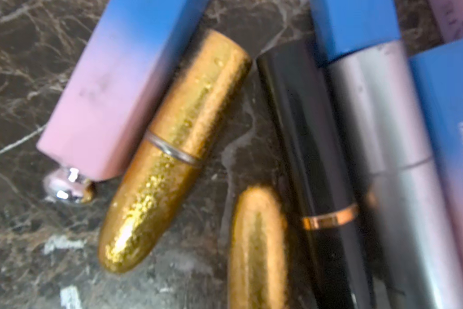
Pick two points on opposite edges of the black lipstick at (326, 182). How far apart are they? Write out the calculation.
True size ≈ 1.7 cm
Edges: (293, 190), (349, 177)
Size in pixels = √((349 - 293)² + (190 - 177)²) = 57 px
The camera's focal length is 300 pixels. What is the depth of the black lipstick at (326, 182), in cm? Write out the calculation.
Distance = focal length × true size / size in pixels = 300 × 1.7 / 57 = 8.9 cm
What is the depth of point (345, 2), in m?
0.084
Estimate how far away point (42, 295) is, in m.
0.104
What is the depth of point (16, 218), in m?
0.104
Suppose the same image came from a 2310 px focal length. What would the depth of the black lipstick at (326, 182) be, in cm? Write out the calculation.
Distance = focal length × true size / size in pixels = 2310 × 1.7 / 57 = 68.9 cm
